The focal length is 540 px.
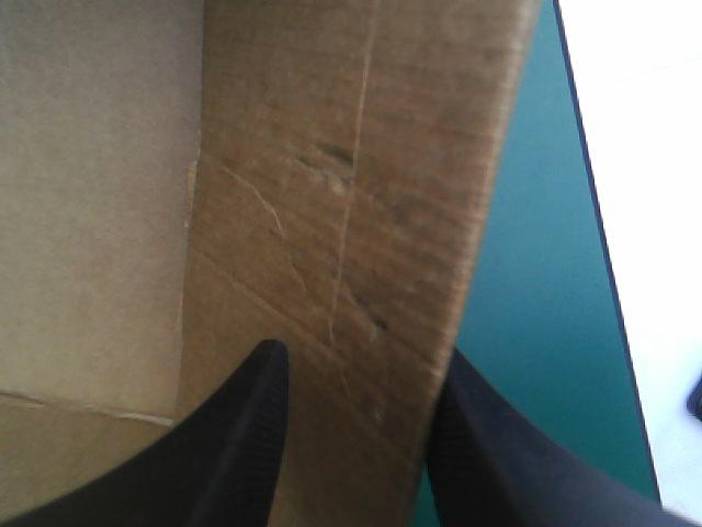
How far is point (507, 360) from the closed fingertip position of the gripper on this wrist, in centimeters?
13.1

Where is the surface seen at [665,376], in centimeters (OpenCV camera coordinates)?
(14.0, 6.1, 24.4)

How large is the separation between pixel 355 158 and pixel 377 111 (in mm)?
11

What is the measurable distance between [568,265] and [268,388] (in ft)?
0.56

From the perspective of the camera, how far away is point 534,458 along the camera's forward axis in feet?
0.25

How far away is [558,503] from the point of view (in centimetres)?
6.4

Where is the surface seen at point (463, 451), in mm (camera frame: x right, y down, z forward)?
(18, 34, 88)

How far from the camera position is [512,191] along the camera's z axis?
0.727 ft

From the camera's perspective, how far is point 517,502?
64 mm

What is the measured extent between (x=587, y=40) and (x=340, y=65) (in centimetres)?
15.3

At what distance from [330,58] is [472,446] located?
3.11 inches

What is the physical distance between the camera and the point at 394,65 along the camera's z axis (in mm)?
99

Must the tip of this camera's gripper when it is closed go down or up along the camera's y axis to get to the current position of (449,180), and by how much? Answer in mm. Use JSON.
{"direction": "up", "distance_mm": 42}

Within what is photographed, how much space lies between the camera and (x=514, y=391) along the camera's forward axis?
0.23 meters

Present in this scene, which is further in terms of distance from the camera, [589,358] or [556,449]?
[589,358]

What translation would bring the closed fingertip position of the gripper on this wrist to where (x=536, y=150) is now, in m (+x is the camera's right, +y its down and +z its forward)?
(0.074, -0.067, 0.097)

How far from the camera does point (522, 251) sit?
0.23 metres

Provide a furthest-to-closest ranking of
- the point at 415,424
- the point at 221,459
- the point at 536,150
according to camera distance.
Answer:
1. the point at 536,150
2. the point at 415,424
3. the point at 221,459

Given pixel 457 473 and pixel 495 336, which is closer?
pixel 457 473

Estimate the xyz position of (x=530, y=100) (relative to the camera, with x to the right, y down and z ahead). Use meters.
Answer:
(0.072, -0.055, 0.217)

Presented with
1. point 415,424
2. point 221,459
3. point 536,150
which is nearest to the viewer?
point 221,459

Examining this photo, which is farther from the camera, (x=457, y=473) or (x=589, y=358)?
(x=589, y=358)

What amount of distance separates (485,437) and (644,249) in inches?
7.41

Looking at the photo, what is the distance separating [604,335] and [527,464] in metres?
0.18

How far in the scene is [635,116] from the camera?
22.6cm

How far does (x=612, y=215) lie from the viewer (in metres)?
0.23

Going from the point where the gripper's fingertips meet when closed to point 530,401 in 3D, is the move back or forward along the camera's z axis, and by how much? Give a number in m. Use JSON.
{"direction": "forward", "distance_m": 0.114}
